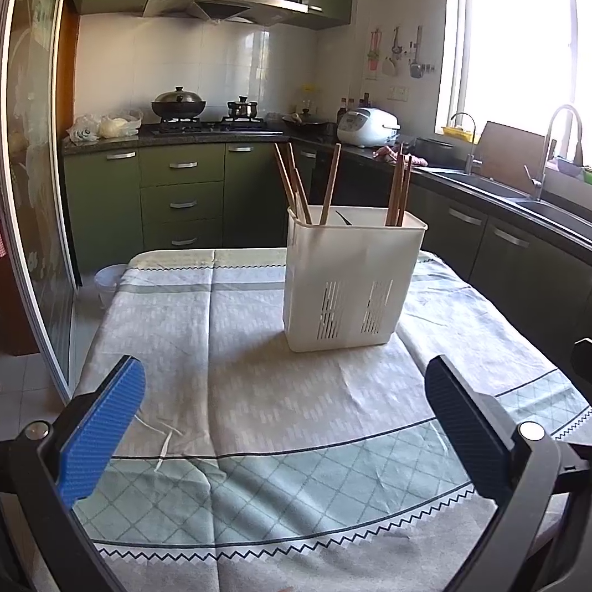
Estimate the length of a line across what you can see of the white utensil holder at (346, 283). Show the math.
Real size ≈ 16.3 cm
Opposite edges: (349, 347), (358, 207)
Size in the image = √((358 - 349)² + (347 - 207)²) = 140 px
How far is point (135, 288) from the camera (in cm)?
47.3
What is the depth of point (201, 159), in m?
1.71
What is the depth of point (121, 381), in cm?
9.3
